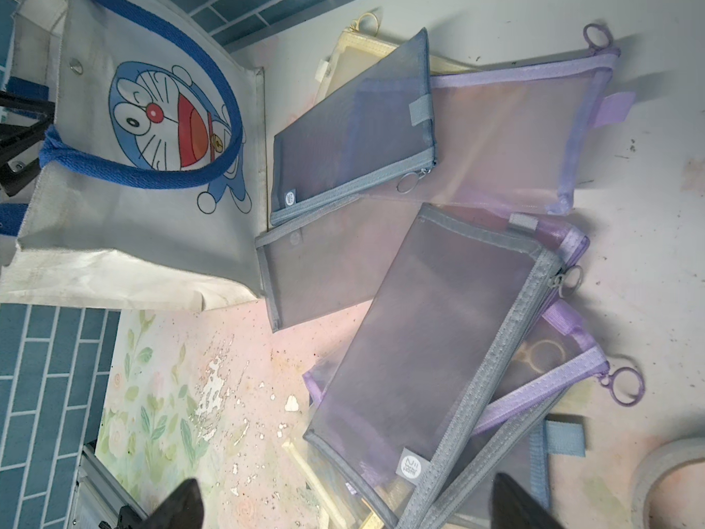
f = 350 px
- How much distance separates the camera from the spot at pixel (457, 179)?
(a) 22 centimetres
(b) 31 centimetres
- (b) 31 centimetres
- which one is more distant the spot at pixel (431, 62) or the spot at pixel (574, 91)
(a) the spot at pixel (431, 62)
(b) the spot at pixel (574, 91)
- (a) the spot at pixel (431, 62)
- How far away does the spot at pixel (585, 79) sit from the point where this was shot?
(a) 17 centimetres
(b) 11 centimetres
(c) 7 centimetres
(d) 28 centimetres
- (d) 28 centimetres
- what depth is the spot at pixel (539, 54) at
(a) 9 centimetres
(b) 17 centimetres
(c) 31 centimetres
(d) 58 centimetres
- (c) 31 centimetres
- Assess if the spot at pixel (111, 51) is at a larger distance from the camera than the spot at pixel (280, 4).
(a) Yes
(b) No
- (b) No
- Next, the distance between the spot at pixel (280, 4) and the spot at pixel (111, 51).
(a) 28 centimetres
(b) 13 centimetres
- (a) 28 centimetres
